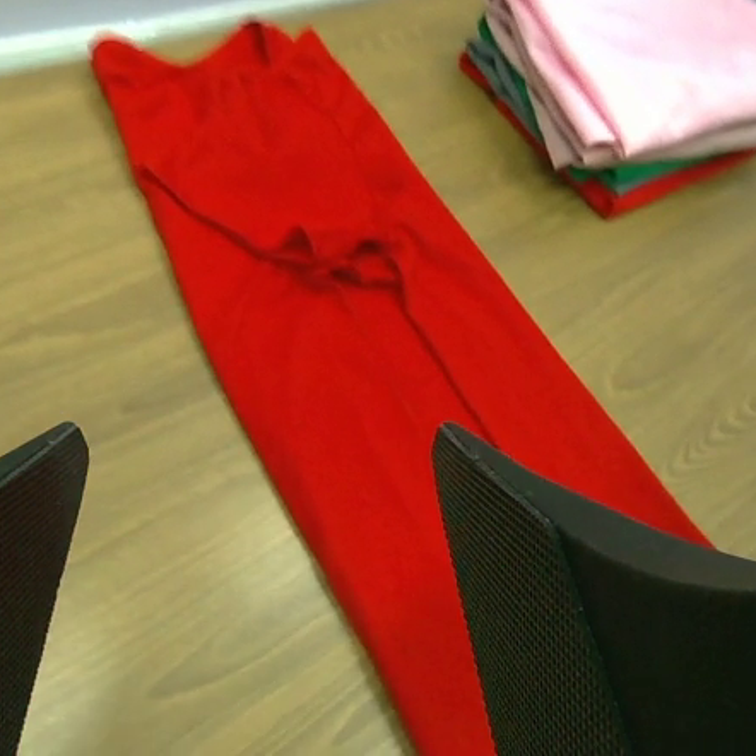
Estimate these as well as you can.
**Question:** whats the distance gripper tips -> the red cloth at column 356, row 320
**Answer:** 0.326 m.

